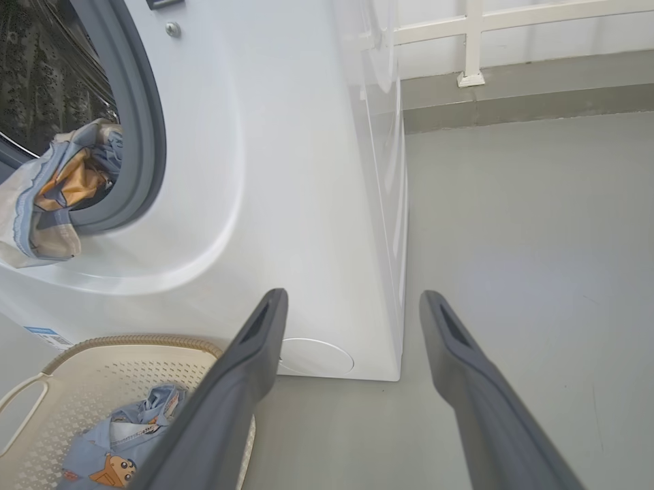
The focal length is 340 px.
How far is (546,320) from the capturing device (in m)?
0.44

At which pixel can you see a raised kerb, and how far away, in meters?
(473, 75), 0.820 meters

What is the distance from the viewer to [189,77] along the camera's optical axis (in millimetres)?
199

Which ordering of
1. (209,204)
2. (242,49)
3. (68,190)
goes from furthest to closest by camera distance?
1. (68,190)
2. (209,204)
3. (242,49)

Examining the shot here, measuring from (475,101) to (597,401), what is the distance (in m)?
0.68

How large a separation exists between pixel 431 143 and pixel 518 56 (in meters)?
0.38

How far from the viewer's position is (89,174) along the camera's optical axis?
330mm

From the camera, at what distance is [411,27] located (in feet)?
2.56

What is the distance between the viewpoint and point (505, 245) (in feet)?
1.81

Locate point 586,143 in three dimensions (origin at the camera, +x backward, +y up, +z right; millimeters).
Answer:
(-690, 221, 566)

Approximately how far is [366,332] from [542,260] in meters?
0.35

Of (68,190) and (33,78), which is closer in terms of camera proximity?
(68,190)

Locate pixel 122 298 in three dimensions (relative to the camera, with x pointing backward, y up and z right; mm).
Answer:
(-382, -60, -227)

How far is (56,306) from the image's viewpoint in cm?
43.0

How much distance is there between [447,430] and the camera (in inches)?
14.94

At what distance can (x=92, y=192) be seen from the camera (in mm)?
327

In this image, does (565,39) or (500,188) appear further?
(565,39)

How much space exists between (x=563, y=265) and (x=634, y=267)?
0.310 feet
